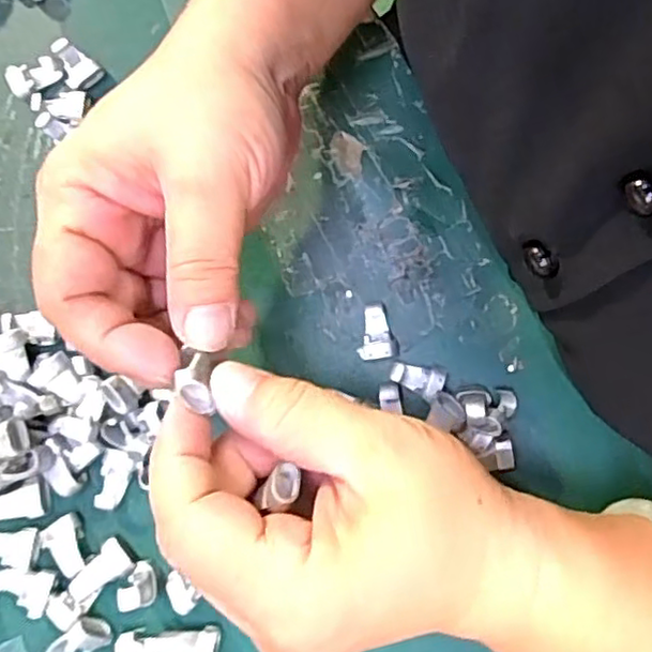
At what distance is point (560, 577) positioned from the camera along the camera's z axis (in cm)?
20.3

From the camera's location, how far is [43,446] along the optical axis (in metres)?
0.291

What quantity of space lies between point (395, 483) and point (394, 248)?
0.118 meters

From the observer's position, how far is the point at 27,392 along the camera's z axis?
0.291m

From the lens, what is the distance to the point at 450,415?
26.6 cm

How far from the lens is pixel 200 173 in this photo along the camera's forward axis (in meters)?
0.205

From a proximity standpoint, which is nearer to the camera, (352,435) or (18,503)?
(352,435)

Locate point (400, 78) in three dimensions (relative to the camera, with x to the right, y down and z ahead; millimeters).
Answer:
(35, -113, 291)

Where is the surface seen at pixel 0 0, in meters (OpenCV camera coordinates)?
(-0.146, -0.152, 0.316)

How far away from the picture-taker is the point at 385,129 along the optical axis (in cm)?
29.0

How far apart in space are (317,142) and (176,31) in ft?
0.276

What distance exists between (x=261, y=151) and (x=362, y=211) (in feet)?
0.279

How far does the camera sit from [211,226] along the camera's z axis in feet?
0.684

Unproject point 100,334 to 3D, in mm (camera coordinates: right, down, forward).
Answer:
(-63, 0, 210)

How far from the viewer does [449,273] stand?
11.17 inches

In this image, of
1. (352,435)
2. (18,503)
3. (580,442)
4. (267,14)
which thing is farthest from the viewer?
(18,503)

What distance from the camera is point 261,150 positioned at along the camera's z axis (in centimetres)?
21.2

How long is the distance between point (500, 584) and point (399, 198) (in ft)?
0.508

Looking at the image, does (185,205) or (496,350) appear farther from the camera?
(496,350)

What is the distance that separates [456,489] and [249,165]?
0.377 feet

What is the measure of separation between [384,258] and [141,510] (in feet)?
0.459

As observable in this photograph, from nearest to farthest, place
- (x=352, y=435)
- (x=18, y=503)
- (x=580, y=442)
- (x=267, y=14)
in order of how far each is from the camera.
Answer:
(x=352, y=435)
(x=267, y=14)
(x=580, y=442)
(x=18, y=503)

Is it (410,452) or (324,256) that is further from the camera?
(324,256)
